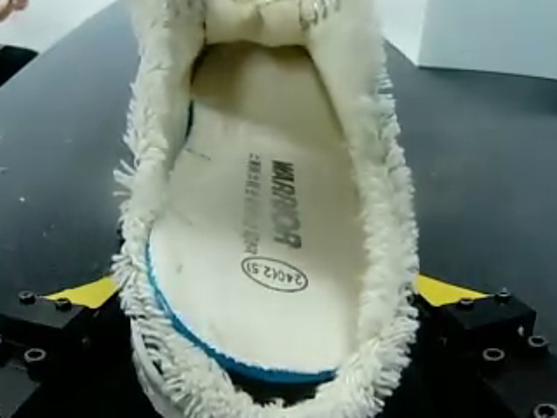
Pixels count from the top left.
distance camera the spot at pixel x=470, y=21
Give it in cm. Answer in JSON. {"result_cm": 26.5}
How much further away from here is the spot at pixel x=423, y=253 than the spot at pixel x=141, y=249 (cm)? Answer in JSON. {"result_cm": 6.3}
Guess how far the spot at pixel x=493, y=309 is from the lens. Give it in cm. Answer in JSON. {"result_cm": 7.5}
